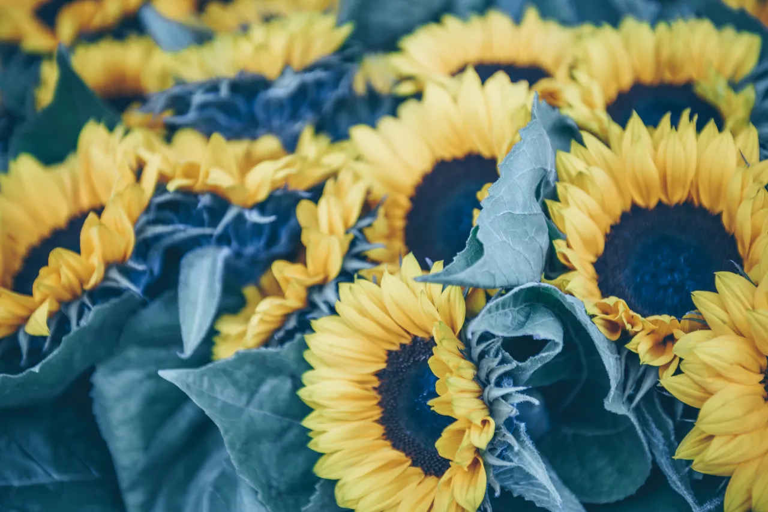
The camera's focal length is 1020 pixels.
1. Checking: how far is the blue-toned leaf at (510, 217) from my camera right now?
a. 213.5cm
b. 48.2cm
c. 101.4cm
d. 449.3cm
b. 48.2cm
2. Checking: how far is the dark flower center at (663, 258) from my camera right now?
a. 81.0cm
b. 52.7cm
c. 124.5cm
b. 52.7cm
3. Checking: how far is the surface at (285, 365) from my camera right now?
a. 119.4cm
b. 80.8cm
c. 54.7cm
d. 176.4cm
c. 54.7cm
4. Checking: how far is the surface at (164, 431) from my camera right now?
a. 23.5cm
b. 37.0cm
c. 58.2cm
c. 58.2cm
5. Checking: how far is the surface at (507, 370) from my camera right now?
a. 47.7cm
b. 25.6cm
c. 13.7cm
a. 47.7cm
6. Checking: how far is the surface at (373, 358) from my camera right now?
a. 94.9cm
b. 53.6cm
b. 53.6cm
